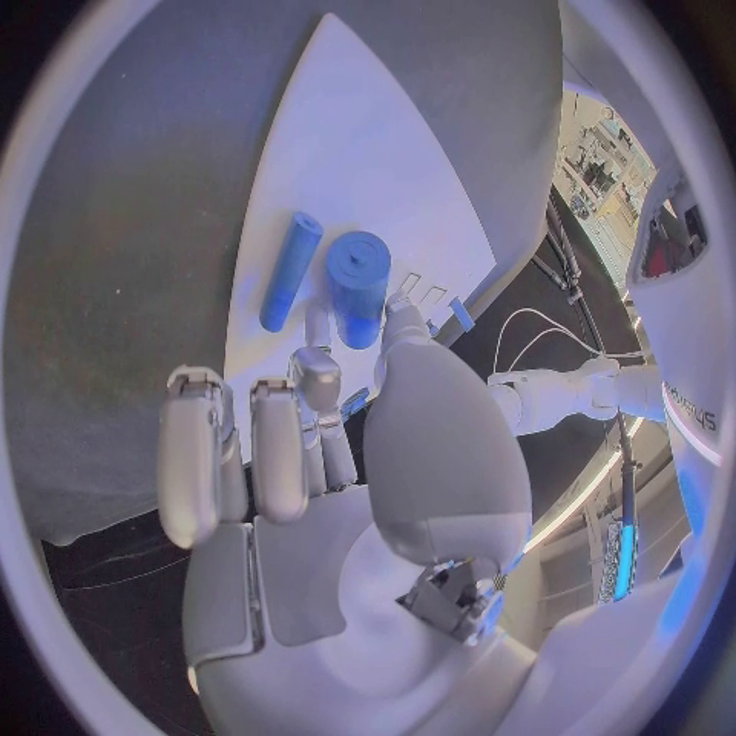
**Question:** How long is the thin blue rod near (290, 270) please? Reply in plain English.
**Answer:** close to 4.8 cm

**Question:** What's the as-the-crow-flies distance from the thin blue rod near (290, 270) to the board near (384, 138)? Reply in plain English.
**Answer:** ~6.3 cm

